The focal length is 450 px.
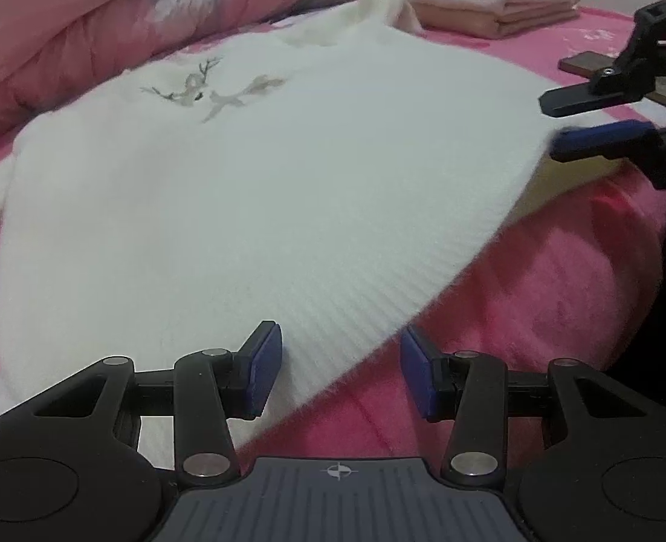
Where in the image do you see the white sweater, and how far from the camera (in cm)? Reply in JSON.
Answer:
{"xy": [279, 192], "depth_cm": 24.8}

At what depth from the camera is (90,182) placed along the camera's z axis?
0.998 ft

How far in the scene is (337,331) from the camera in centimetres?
16.5

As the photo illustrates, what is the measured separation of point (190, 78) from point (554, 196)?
0.412 metres

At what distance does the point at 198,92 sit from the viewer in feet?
1.476

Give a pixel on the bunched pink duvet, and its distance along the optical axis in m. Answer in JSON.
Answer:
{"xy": [98, 11], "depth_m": 0.568}

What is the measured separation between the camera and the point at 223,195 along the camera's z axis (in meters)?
0.257

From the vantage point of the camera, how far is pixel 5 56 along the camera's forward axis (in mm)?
460

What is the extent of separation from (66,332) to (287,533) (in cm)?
18.0

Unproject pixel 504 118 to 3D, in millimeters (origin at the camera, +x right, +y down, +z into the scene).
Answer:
(110, -96, 263)

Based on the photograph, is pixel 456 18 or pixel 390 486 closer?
pixel 390 486

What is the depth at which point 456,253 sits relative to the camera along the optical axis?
0.185m

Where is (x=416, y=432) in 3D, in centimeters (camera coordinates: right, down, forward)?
(3.0, 6.0, 15.8)

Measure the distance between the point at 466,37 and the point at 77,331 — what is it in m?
0.558

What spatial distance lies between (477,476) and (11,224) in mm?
338

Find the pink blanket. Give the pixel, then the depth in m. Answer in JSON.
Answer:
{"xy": [551, 265], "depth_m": 0.203}

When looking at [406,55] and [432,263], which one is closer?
[432,263]

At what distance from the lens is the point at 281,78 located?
409 millimetres

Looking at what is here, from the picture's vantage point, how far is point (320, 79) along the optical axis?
0.372 metres

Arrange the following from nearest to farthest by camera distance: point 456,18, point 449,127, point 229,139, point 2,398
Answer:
point 2,398 → point 449,127 → point 229,139 → point 456,18
